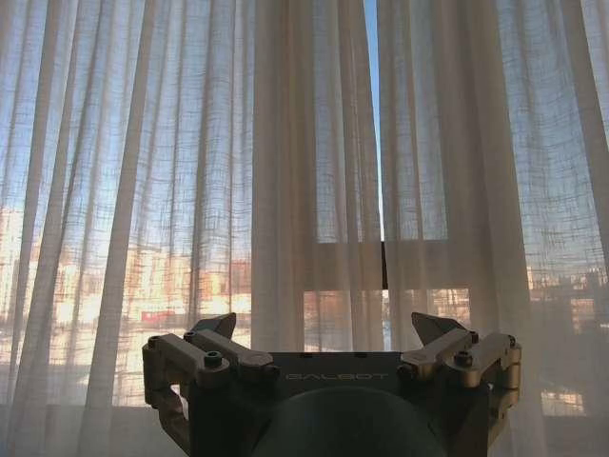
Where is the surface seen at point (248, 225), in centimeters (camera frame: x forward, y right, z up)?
(78.2, -11.9, 1.7)

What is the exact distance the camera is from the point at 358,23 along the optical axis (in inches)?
33.35

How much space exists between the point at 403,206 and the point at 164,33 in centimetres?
70.2

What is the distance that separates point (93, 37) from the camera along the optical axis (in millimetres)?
916

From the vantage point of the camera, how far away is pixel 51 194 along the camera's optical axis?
83.3 centimetres

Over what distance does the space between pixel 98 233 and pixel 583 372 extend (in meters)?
1.01

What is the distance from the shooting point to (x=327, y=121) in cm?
79.7

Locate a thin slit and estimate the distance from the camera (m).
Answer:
(380,143), 0.797 m

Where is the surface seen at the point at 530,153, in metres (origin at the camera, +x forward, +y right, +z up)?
(0.750, 0.452, 0.161)

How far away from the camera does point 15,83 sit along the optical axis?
91.3 cm

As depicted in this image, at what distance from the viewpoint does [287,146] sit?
80.3cm

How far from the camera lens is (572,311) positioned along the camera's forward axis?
2.277 feet

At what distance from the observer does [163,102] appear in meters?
0.86

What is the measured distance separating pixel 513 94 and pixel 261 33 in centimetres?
56.4

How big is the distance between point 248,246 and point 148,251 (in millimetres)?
219
